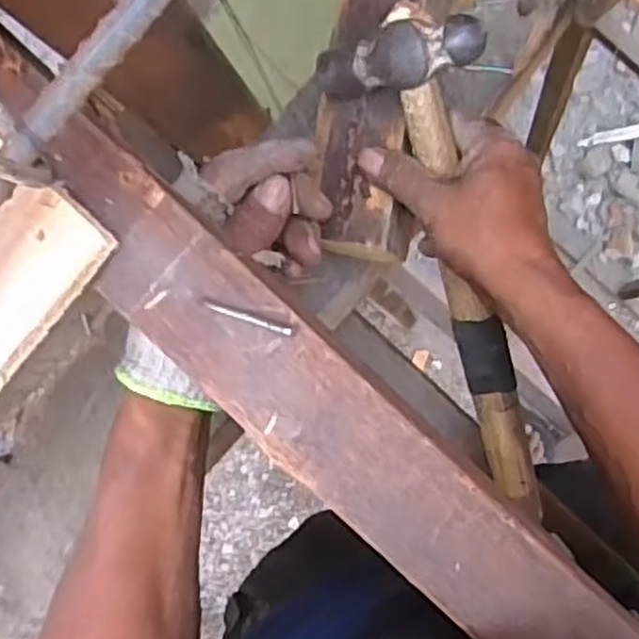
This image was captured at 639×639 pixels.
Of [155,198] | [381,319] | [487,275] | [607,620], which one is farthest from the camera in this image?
[381,319]

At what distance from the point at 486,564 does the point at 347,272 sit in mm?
285

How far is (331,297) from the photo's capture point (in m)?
0.545

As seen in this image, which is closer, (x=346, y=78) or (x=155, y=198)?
(x=155, y=198)

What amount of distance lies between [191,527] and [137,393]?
0.083 meters

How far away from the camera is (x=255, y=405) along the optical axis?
0.313m

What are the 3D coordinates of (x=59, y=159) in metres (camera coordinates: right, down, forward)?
(-0.101, -0.062, 0.336)

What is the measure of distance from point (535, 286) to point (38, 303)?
0.229m

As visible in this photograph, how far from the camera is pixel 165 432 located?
0.410 m

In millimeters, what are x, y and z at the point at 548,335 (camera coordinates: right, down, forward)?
(119, 9, 379)

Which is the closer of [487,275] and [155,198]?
[155,198]

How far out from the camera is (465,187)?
1.330 feet

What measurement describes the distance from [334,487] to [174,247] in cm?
11.7

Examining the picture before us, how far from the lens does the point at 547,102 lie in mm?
1905

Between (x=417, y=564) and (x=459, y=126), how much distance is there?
0.257 meters

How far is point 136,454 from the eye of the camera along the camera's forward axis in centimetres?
40.9

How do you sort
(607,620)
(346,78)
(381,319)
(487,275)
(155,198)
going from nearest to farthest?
(607,620) → (155,198) → (487,275) → (346,78) → (381,319)

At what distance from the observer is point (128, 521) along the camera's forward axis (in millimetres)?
405

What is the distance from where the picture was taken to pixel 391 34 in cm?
42.4

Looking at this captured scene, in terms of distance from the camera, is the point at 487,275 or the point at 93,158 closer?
the point at 93,158

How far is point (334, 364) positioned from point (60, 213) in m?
0.119

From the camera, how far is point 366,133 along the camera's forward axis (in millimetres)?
470

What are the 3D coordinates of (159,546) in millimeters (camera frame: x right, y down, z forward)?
(-84, 123, 410)
